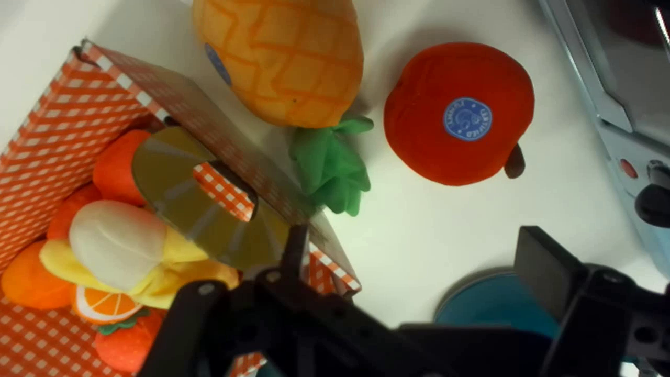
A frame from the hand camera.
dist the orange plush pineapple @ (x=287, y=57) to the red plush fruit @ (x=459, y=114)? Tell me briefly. Just about 3.5 in.
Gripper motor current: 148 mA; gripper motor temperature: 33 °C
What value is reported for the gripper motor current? 148 mA
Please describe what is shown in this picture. A plush pineapple and a round red plush fruit lie on a white surface beside a checked container holding more toy fruit, with dark gripper parts in the foreground.
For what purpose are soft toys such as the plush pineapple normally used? Children's pretend play
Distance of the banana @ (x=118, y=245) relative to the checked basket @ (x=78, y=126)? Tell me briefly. Roughly 2.9 in.
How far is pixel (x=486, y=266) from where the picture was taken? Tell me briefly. Roughly 12.2 in.
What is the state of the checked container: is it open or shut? The checked container is open.
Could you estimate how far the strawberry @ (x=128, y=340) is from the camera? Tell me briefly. The strawberry @ (x=128, y=340) sits about 12.0 in away.
